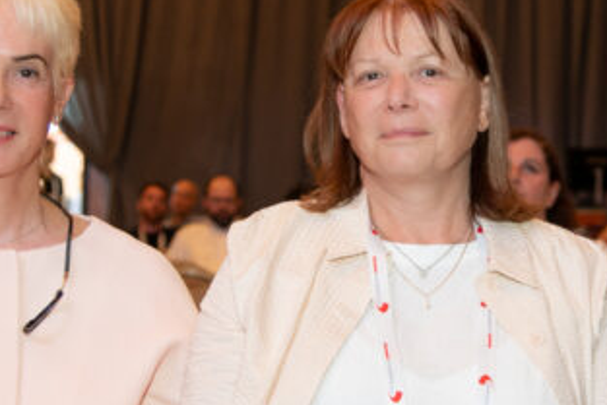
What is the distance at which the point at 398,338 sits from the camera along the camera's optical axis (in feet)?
6.19

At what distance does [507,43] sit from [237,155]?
2604 millimetres

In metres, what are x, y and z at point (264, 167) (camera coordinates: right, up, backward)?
(-0.33, 0.30, -10.38)

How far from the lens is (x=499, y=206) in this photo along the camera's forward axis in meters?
2.09

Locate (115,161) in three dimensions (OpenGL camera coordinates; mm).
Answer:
(-1583, 343, -10205)

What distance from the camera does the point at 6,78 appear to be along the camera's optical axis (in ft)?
7.03

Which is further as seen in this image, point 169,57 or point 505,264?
point 169,57

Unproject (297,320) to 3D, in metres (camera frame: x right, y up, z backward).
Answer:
(-0.01, -0.19, -1.90)

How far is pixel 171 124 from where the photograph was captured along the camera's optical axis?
10284 millimetres

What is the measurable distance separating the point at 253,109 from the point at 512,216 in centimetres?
836

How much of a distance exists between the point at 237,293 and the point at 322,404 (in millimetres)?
236

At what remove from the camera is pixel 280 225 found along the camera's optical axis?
2.04m

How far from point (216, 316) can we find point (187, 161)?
843 centimetres

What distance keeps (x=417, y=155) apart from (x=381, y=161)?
2.5 inches

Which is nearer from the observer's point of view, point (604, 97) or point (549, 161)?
point (549, 161)

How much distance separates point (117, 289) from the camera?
2.14 metres

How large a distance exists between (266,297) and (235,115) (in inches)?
334

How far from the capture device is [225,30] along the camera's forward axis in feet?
33.9

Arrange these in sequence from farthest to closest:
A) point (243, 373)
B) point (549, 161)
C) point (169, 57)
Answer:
point (169, 57), point (549, 161), point (243, 373)

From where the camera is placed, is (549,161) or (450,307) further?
(549,161)

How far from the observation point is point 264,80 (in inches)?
409

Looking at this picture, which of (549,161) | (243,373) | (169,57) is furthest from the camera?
(169,57)

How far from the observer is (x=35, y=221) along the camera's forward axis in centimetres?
221
